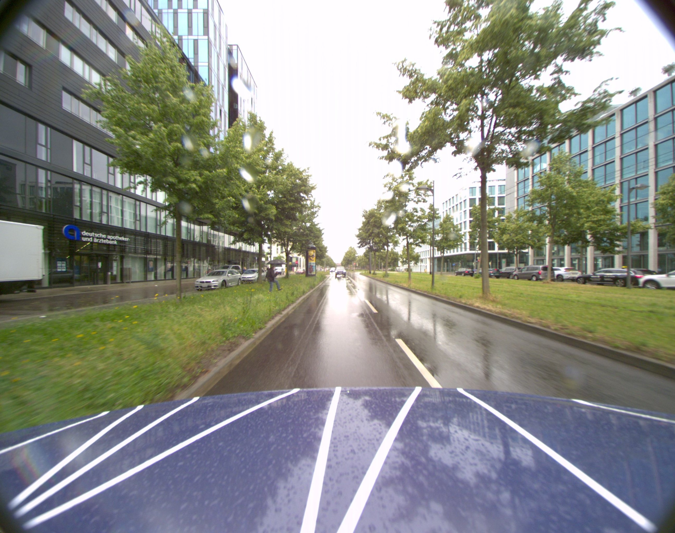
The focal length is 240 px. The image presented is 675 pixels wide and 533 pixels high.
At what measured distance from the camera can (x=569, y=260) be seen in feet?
136

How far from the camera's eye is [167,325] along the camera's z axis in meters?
5.43

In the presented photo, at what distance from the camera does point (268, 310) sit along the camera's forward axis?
683cm

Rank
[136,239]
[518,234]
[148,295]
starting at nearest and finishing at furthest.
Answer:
[148,295]
[136,239]
[518,234]

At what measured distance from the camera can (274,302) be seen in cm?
817

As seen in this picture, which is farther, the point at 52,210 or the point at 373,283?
the point at 373,283

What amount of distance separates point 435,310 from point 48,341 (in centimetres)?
1040

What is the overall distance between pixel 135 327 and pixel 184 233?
28.8 metres

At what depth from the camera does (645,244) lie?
34.2m

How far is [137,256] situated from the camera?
23113mm

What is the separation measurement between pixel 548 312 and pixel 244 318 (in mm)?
9799

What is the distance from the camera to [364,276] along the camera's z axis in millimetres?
41874

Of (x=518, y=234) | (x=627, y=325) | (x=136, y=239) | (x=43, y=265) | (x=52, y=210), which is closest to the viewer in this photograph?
(x=627, y=325)

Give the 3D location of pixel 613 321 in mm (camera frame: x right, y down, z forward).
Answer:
(7704, 1473, 6650)

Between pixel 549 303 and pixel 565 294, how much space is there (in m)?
4.83

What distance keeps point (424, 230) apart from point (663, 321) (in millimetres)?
11815

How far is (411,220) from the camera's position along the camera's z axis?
16842 mm

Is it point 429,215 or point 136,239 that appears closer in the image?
point 429,215

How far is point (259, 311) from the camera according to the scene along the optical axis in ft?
24.4

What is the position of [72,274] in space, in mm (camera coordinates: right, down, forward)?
(-19286, 380, 17190)

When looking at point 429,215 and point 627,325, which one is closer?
point 627,325

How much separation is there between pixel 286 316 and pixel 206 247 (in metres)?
31.9

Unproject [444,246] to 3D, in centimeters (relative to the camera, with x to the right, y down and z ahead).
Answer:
(1634, -351, 3679)
